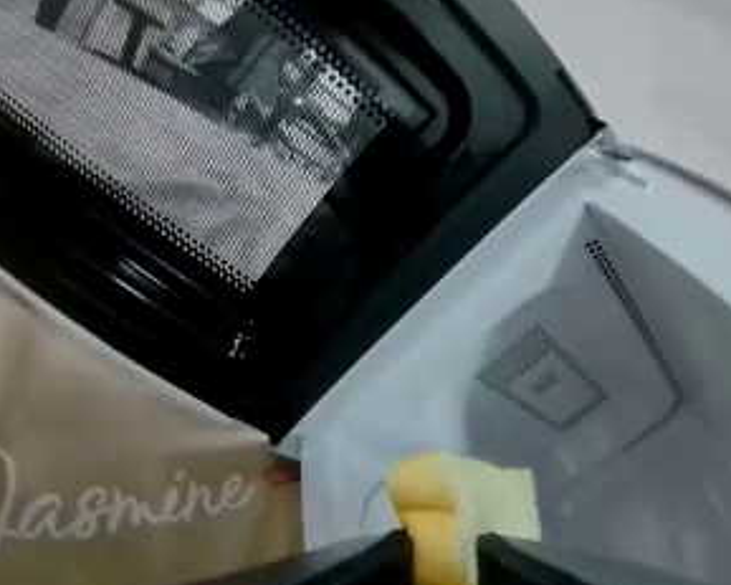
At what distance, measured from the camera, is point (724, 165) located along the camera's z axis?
3087 mm

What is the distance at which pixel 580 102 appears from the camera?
0.14 metres

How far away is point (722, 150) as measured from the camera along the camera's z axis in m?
3.00

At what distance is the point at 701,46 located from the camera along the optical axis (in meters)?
2.42

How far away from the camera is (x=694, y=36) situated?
2.42 m

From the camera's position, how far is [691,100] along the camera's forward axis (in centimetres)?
298.5

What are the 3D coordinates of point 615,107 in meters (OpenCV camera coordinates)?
(3.005, -2.449, 3.999)

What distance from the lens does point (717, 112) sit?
2759 mm

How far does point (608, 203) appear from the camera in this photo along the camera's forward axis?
0.14 m

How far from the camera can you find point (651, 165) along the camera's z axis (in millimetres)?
131
